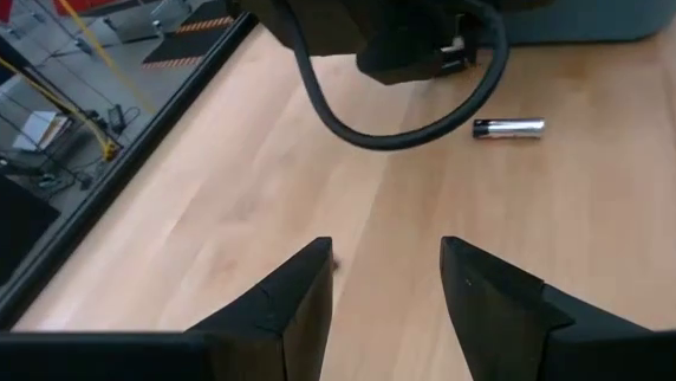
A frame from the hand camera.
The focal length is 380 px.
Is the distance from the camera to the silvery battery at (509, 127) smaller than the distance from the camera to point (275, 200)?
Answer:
Yes
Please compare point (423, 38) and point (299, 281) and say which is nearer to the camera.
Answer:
Point (299, 281)
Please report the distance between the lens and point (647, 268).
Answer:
8 in
